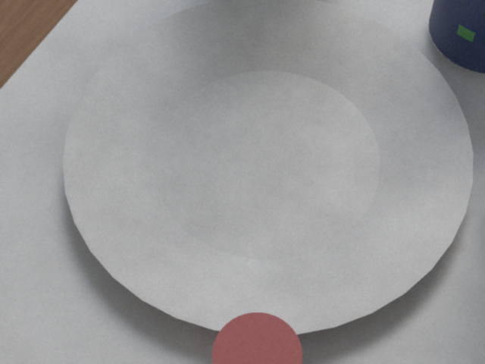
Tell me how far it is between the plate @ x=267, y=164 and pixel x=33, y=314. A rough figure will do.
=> ~5 in
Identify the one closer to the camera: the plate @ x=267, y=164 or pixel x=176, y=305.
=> Pixel x=176, y=305
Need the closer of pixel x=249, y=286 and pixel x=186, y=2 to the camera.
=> Pixel x=249, y=286
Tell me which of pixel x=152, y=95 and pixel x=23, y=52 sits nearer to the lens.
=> Pixel x=152, y=95
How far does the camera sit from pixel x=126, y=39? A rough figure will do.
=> ~18 in
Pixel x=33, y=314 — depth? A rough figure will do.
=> ~15 in
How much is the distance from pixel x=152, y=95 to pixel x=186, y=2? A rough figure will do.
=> ~3 in
